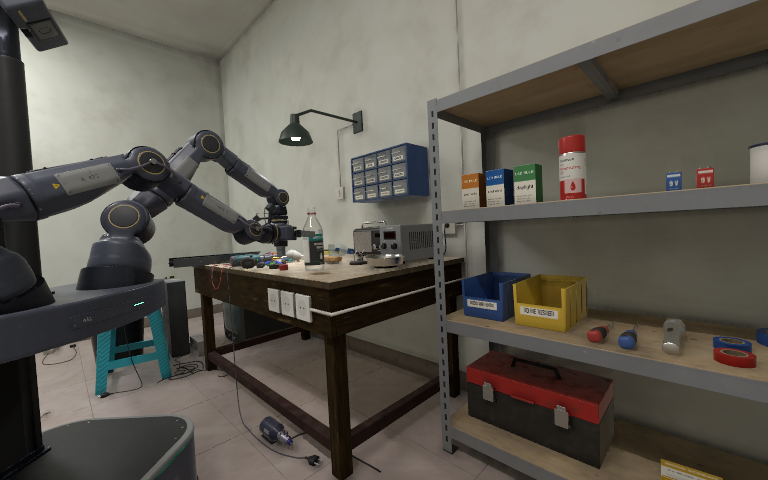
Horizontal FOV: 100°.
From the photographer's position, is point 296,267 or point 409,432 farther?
point 296,267

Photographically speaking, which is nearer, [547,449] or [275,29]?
[547,449]

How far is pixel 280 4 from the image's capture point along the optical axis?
2484 mm

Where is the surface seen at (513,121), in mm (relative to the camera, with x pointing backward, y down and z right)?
(-1285, -468, 511)

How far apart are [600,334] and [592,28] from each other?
1.004m

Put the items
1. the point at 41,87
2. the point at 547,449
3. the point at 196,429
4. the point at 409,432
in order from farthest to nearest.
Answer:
the point at 41,87 → the point at 196,429 → the point at 409,432 → the point at 547,449

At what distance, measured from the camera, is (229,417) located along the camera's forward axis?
1.406 meters

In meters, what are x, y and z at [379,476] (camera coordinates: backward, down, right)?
(-1.029, 0.748, -0.014)

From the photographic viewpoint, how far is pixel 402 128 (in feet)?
5.608

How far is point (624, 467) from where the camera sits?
88.6 centimetres

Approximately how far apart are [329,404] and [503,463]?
0.598 meters

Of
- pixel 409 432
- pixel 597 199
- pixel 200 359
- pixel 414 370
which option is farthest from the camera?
pixel 200 359

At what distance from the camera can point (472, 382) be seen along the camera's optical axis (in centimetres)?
114.3

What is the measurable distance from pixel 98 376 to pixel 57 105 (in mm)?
2227

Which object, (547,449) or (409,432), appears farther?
(409,432)

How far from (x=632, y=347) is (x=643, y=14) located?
39.41 inches

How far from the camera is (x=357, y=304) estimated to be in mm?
1039

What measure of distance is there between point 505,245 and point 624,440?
0.728m

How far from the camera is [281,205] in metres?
1.288

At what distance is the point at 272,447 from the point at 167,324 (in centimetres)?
146.0

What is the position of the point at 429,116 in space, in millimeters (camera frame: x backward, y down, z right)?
(-1088, -413, 152)

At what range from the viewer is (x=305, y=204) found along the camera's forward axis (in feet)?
7.905

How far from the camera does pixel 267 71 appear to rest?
8.828 ft
